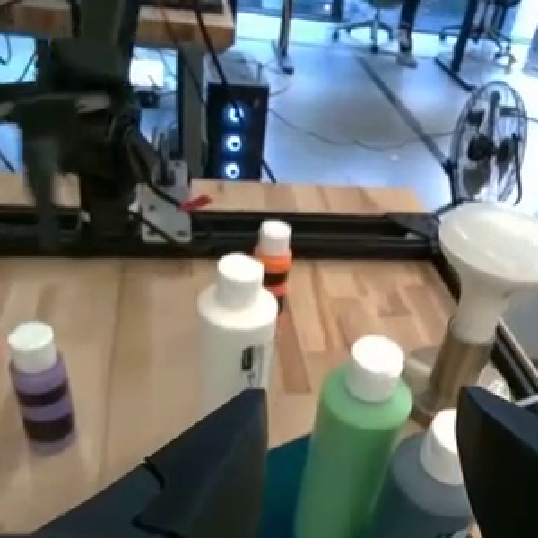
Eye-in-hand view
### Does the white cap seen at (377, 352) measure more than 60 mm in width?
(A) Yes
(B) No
B

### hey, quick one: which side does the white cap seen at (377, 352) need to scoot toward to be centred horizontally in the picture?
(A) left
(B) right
A

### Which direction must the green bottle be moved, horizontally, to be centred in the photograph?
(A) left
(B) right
A

